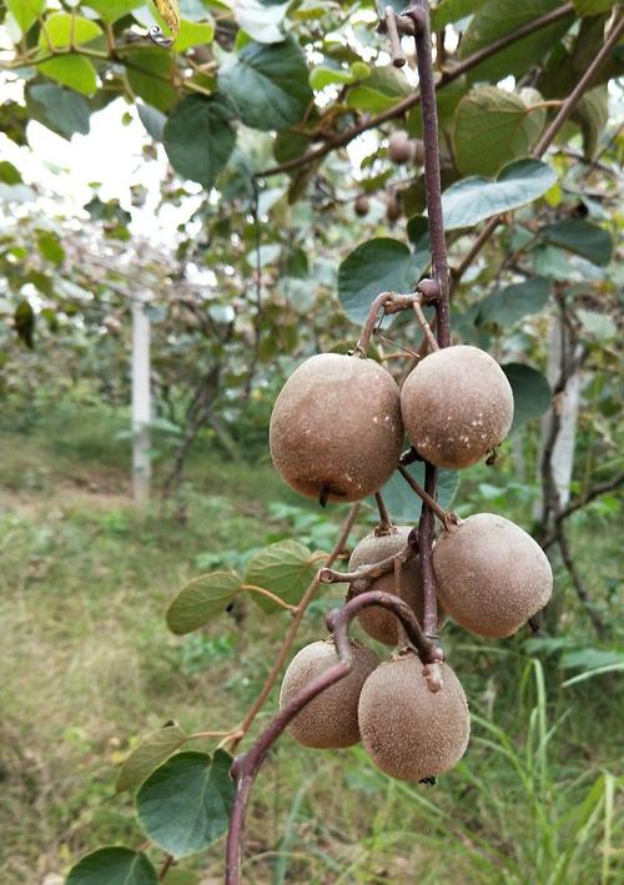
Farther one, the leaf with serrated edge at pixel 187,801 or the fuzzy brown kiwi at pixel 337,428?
the leaf with serrated edge
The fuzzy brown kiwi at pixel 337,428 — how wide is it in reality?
2 in
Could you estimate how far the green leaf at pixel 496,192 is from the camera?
22 in
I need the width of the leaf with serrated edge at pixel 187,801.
2 in
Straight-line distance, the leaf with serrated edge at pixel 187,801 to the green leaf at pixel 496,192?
13 in
